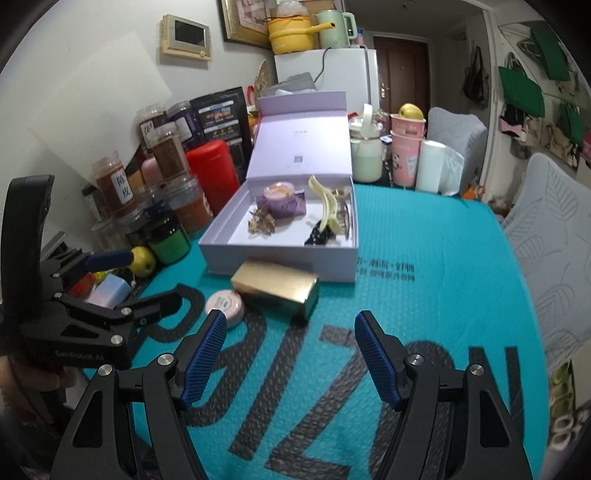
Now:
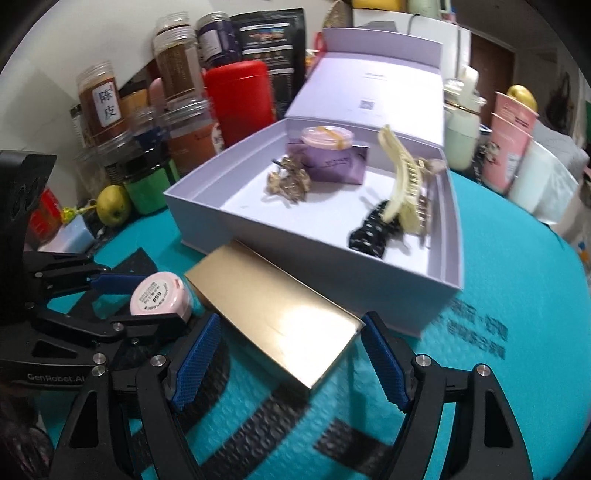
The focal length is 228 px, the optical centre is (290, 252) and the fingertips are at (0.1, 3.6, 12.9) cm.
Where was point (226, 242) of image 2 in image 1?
[245, 260]
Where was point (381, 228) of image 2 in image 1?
[320, 235]
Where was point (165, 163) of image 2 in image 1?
[179, 226]
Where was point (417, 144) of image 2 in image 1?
[335, 178]
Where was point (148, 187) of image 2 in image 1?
[171, 244]
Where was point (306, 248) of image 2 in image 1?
[286, 251]
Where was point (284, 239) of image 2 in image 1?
[275, 250]
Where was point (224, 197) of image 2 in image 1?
[226, 241]
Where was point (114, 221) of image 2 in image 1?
[147, 272]
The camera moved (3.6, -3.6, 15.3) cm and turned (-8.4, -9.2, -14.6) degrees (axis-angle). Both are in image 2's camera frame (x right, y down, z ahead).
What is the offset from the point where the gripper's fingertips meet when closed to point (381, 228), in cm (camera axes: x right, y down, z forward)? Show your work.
Same point in image 1: (320, 235)
Lens distortion: too large to triangulate
Depth ≈ 17.0 cm
Right of the camera ≈ 7.2 cm
Down from the camera ≈ -1.9 cm
From the fingertips = (right, down, depth) - fingertips = (7.2, -1.9, 17.0) - (0.1, 3.6, 12.9) = (7.1, -5.5, 4.1) cm
Between the fingers? no
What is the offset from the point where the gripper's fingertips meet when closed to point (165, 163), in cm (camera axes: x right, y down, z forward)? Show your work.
Same point in image 1: (179, 226)
Lens distortion: too large to triangulate
Depth ≈ 22.8 cm
Right of the camera ≈ -15.0 cm
Down from the camera ≈ -10.6 cm
From the fingertips = (right, down, depth) - fingertips = (-15.0, -10.6, 22.8) - (0.1, 3.6, 12.9) = (-15.1, -14.2, 9.9) cm
Between the fingers? no
